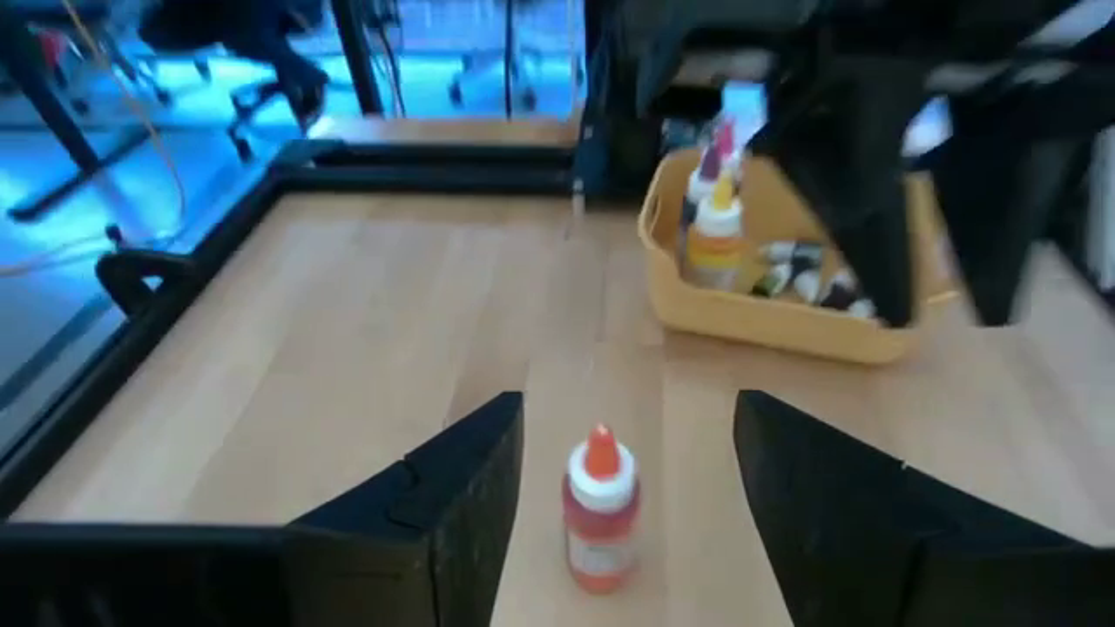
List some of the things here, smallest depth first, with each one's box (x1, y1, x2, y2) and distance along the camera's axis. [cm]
red glue bottle: [563, 425, 639, 594]; 23.1 cm
yellow glue bottle: [685, 171, 744, 291]; 36.3 cm
small paint bottle: [793, 268, 821, 305]; 42.3 cm
small paint bottle: [751, 263, 793, 298]; 42.8 cm
small paint bottle: [761, 240, 824, 268]; 44.6 cm
yellow plastic bin: [638, 148, 951, 364]; 45.0 cm
black office chair: [226, 14, 352, 160]; 267.1 cm

